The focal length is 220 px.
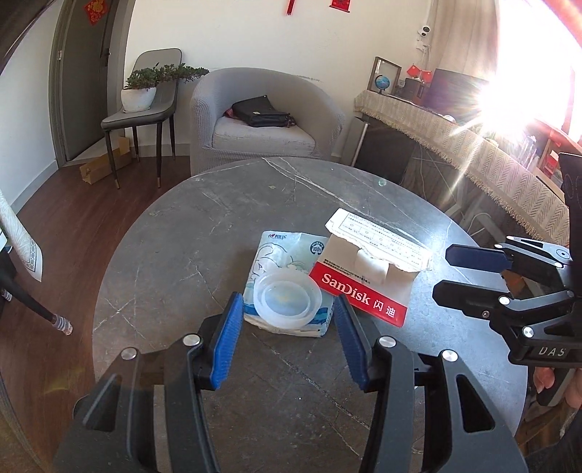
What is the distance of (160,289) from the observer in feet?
0.442

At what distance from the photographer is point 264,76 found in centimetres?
110.5

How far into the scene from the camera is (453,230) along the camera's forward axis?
0.955ft

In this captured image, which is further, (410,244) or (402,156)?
(402,156)

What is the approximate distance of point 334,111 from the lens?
0.891m

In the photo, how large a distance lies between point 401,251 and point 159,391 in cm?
16.7

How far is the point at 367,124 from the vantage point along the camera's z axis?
126.6 centimetres

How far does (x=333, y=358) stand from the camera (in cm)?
12.5

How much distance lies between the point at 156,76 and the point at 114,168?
1.882 ft

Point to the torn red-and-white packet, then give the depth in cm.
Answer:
[363, 291], 14.3 cm

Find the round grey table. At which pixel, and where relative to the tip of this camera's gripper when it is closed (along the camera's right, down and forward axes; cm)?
(204, 233), offset (-7.3, -4.2, 5.3)

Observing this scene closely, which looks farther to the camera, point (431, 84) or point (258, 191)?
point (431, 84)

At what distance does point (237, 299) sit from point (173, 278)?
68mm

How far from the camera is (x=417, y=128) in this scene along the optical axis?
0.904 metres

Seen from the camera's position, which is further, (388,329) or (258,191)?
(258,191)

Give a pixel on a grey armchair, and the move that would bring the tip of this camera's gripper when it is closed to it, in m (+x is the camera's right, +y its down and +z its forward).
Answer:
(261, 119), offset (-0.136, -0.643, 0.870)

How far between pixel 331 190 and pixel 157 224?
212mm

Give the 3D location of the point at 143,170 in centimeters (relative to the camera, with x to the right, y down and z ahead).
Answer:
(-97.8, -47.6, 122.4)

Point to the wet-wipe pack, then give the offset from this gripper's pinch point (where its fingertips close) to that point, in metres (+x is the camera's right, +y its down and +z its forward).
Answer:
[283, 254], offset (-0.004, -0.025, 0.027)

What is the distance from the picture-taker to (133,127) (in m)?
1.100

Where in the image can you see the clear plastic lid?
[287, 300]

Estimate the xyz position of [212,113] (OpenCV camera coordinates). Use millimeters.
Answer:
(-320, -535, 787)
